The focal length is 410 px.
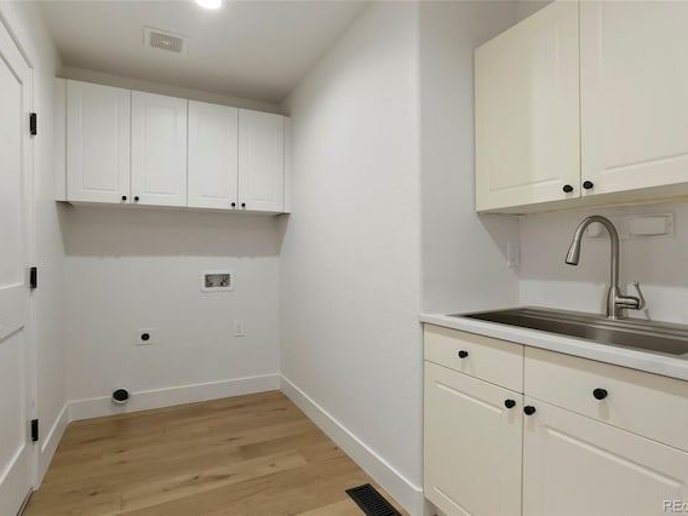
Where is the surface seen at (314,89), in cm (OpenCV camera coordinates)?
(-21, -118, 285)

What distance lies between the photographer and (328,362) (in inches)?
104

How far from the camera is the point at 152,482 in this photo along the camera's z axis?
6.91 ft

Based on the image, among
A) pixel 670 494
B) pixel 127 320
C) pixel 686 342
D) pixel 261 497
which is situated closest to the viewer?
pixel 670 494

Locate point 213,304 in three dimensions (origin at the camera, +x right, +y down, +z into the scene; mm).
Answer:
(-1054, 378, 3329)

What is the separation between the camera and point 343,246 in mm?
2448

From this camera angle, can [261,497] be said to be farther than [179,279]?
No

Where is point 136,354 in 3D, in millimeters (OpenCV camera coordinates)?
(-1557, 722, 3093)

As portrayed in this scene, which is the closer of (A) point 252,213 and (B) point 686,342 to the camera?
(B) point 686,342

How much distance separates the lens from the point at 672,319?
4.82 feet

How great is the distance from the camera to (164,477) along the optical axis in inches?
84.7

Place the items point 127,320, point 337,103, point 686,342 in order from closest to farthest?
point 686,342 < point 337,103 < point 127,320

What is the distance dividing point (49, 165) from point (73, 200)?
0.32m

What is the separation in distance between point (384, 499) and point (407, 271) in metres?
1.10

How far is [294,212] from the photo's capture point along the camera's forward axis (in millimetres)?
3207

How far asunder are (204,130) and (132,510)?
239cm

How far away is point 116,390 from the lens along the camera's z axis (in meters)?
3.01

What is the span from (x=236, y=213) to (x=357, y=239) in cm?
149

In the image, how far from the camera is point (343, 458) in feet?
7.63

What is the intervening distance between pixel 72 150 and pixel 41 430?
5.49 feet

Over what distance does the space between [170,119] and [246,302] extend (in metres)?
1.51

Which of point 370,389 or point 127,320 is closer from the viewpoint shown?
point 370,389

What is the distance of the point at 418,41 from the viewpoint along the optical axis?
1.79m
